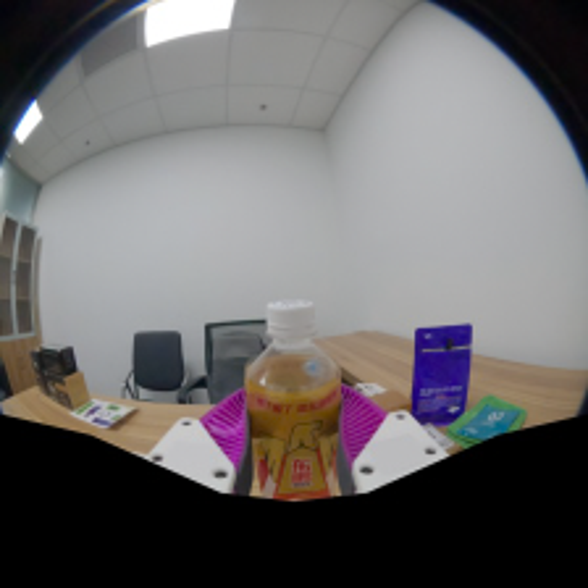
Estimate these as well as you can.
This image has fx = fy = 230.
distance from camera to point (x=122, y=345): 1351 millimeters
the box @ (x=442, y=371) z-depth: 340 millimeters
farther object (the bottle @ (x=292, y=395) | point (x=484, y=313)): point (x=484, y=313)
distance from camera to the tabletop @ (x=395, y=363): 761 millimeters
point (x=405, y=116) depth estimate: 789 millimeters
